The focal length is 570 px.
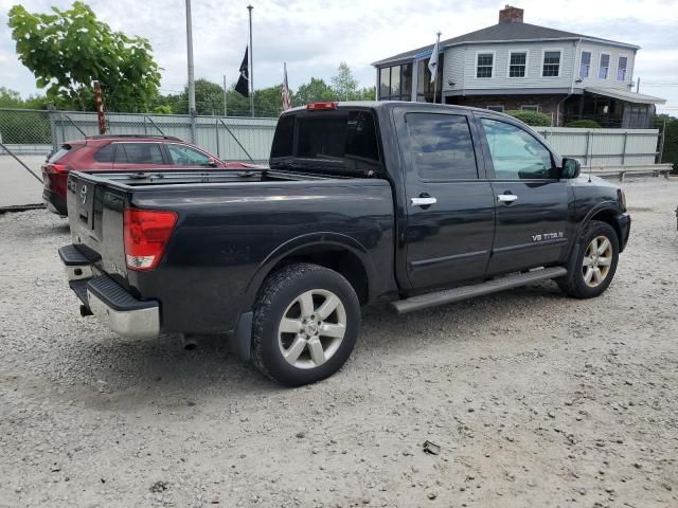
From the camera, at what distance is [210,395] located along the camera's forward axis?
375 cm

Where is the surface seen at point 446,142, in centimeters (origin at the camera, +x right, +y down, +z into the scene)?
(86, -89, 452)

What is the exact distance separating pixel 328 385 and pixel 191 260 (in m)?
1.32

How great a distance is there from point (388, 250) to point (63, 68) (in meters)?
11.7

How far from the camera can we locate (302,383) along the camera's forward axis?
378 cm

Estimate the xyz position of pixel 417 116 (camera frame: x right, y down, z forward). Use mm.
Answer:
(614, -1067, 4402)

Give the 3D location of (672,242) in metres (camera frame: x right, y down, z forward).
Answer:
(5.41, -0.18, 9.19)

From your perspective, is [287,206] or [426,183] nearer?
[287,206]

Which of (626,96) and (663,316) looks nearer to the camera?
(663,316)

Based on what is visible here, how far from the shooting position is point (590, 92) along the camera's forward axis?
111ft

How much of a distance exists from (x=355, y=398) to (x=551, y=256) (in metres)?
2.70

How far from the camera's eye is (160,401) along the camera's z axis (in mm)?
3658

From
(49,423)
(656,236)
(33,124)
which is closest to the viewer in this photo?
(49,423)

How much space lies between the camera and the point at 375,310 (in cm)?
549

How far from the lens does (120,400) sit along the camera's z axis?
3664 mm

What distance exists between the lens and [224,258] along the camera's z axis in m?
3.33

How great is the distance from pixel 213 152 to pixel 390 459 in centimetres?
1417

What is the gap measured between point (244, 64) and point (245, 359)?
69.5 feet

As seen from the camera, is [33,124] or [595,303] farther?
[33,124]

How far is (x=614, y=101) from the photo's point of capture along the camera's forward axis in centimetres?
3491

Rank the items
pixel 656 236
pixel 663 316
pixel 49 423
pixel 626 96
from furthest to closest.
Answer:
1. pixel 626 96
2. pixel 656 236
3. pixel 663 316
4. pixel 49 423

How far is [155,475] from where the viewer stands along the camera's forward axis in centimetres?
285

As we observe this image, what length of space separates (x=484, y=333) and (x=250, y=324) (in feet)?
7.60
